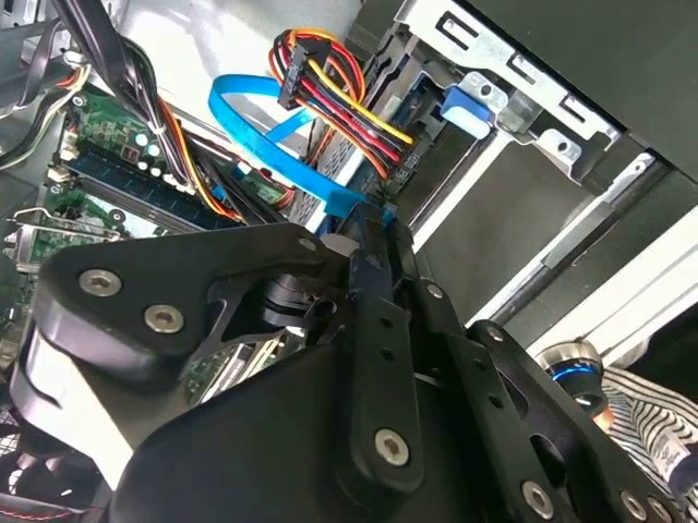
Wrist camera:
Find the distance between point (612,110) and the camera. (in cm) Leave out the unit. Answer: 12.8
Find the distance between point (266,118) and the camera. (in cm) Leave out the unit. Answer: 29.8
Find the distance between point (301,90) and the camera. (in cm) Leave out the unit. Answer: 14.8
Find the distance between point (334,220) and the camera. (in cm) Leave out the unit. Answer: 16.9
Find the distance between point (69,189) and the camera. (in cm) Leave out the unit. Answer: 29.2
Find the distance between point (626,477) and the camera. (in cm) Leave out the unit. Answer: 8.4
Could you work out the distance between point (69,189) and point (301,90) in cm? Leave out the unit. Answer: 22.6
